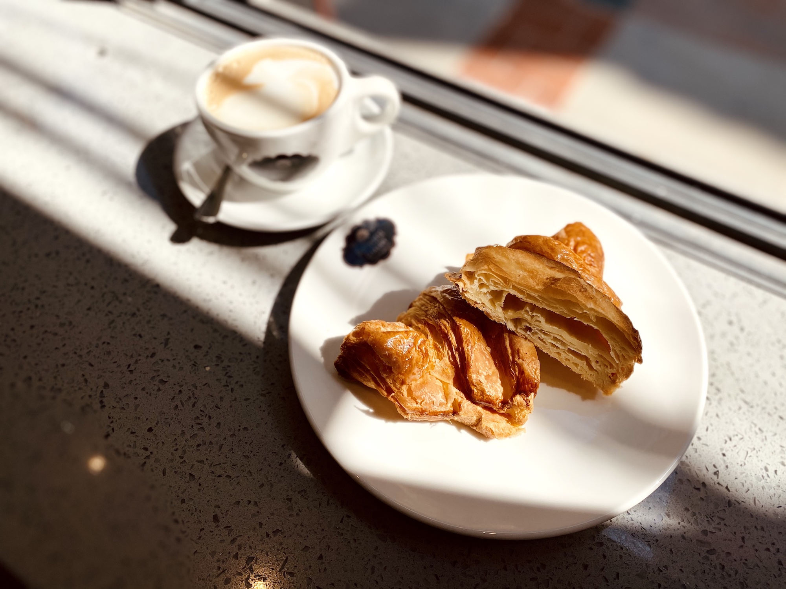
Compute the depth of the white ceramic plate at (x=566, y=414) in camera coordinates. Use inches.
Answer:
14.0 inches
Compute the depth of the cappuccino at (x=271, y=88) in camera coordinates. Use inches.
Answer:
17.5 inches
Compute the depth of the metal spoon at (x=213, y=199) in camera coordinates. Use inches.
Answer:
17.5 inches
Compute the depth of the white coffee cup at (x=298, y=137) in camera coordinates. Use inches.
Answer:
16.4 inches
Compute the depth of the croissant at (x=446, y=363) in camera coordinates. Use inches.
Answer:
14.0 inches
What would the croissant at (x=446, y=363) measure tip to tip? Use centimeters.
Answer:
9.8 centimeters
